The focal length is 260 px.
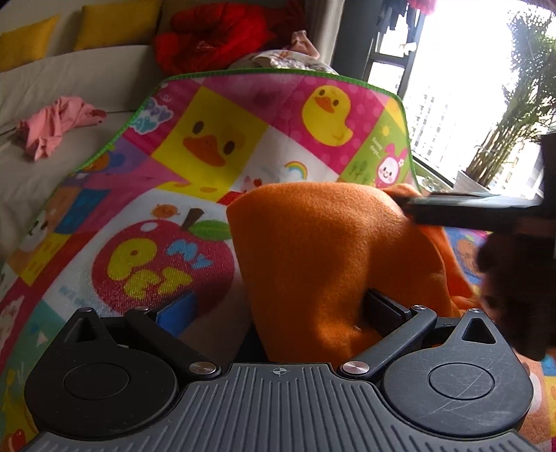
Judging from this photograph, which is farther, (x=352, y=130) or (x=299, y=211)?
(x=352, y=130)

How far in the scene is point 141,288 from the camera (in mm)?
178

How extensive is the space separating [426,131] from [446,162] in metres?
0.383

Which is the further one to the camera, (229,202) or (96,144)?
(96,144)

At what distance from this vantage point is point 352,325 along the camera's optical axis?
123 millimetres

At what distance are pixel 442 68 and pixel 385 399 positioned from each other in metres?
2.839

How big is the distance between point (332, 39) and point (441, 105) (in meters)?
1.914

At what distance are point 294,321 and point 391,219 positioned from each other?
8.3 centimetres

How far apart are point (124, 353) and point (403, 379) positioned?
0.252ft

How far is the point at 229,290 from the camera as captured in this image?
197 millimetres

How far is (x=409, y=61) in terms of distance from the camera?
203.6 centimetres

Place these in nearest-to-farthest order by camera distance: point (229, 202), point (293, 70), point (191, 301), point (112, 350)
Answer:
point (112, 350)
point (191, 301)
point (229, 202)
point (293, 70)

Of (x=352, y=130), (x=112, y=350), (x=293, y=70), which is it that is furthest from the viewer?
(x=352, y=130)

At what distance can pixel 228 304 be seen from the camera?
18.7cm

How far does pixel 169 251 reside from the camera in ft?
0.701

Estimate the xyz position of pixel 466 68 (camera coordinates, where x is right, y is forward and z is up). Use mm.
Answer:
(1716, 1536, 1467)

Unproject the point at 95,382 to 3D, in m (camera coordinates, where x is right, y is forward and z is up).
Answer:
(-0.046, 0.045, -0.039)

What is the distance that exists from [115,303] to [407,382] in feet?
0.625

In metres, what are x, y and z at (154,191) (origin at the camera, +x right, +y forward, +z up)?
(-0.153, 0.294, 0.048)

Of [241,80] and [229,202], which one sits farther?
[241,80]

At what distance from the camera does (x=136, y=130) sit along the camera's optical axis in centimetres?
49.5

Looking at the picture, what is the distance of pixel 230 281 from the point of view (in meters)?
0.204

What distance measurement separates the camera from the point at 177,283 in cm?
19.0
